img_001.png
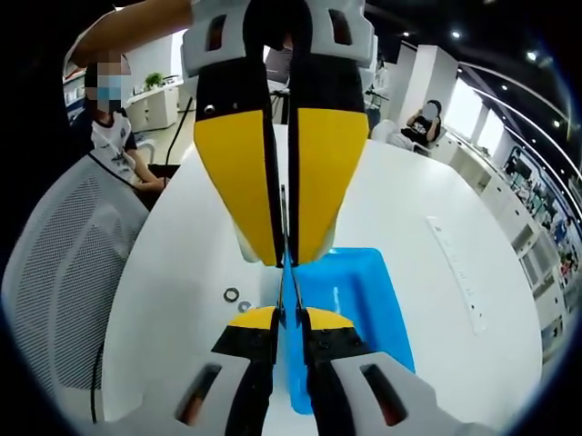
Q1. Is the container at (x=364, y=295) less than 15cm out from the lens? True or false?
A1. false

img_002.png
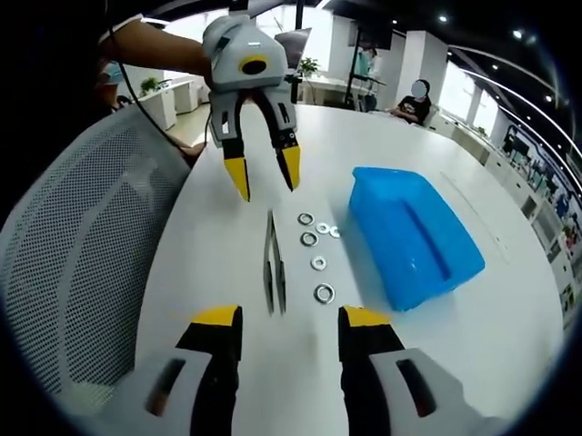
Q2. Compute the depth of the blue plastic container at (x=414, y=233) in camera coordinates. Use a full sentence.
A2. The blue plastic container at (x=414, y=233) is at a depth of 21.8cm.

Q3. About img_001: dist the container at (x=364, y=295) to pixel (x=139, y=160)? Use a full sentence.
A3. The segment joining the container at (x=364, y=295) and pixel (x=139, y=160) has a length of 94.1cm.

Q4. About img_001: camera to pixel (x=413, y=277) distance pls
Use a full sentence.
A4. By my estimate, pixel (x=413, y=277) is 25.7cm from the camera.

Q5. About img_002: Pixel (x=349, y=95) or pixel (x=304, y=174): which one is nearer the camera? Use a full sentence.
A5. Of pixel (x=304, y=174) and pixel (x=349, y=95), the one nearer the lens is pixel (x=304, y=174).

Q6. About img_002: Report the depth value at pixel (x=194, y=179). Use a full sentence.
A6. Pixel (x=194, y=179) appears at a camera distance of 26.7cm.

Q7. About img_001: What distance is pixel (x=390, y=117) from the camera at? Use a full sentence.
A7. Along the camera's viewing axis, pixel (x=390, y=117) is 334.9cm out.

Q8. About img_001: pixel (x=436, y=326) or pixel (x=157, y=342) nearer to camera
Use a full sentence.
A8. Of pixel (x=157, y=342) and pixel (x=436, y=326), the one nearer the lens is pixel (x=157, y=342).

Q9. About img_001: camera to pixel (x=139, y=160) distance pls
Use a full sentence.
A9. Along the camera's viewing axis, pixel (x=139, y=160) is 61.7cm out.

